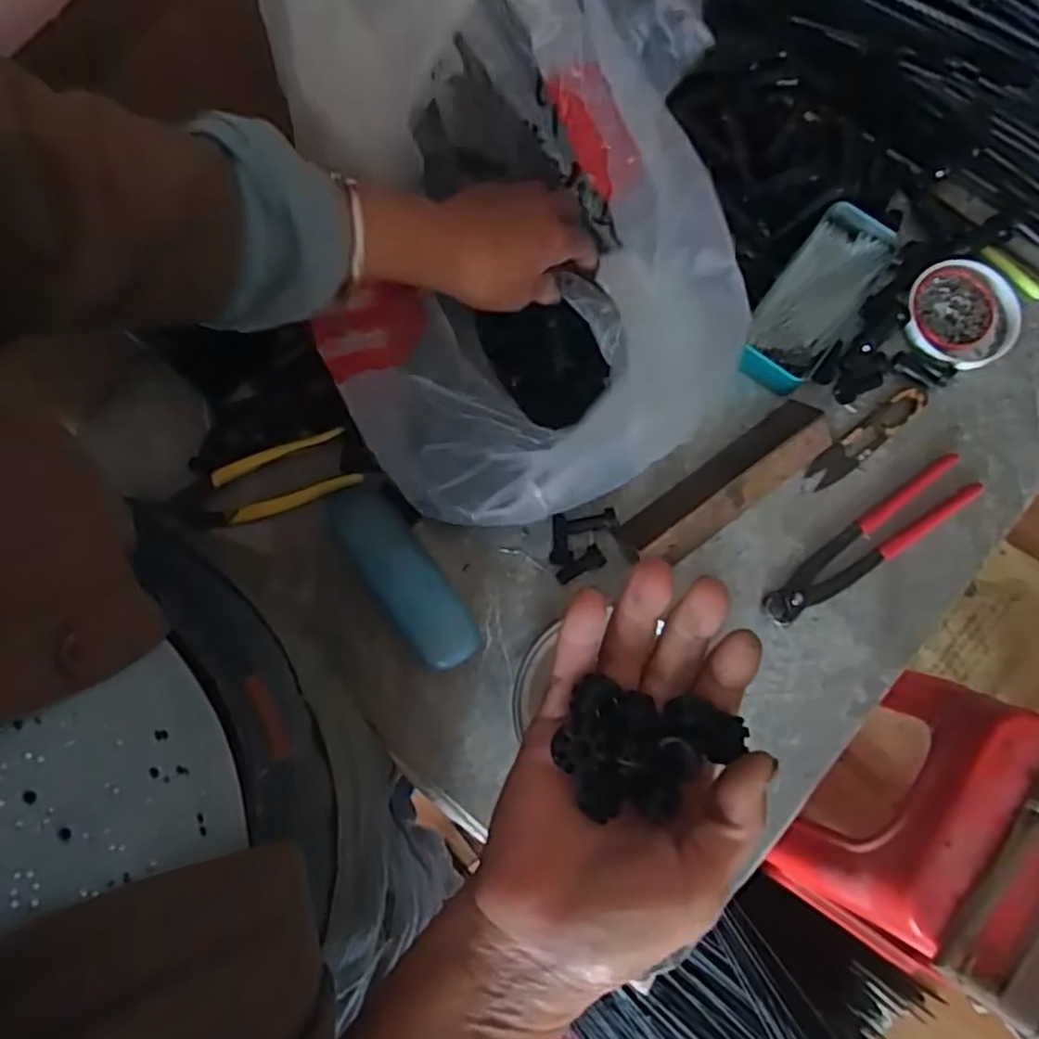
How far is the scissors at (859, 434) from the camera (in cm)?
58.0
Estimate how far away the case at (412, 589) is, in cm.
54.0
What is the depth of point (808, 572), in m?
0.553
